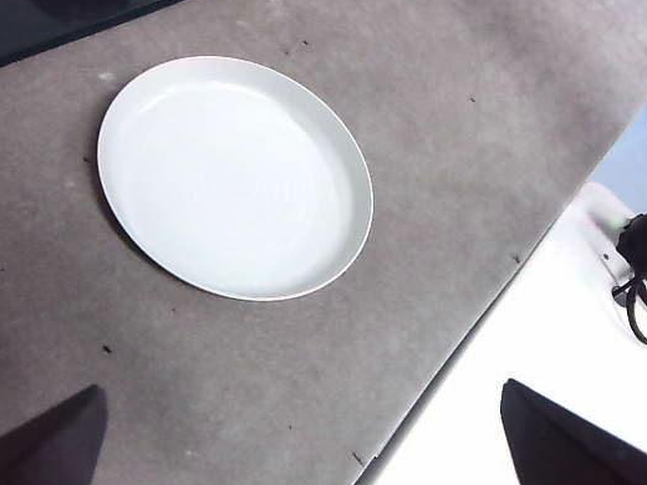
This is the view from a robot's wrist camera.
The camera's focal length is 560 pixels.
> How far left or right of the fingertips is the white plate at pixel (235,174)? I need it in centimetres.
Looks like 4.9 cm to the left.
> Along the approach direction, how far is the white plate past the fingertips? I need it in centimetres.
27.9 cm or so.
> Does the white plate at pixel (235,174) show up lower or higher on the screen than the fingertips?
The white plate at pixel (235,174) is higher in the image.
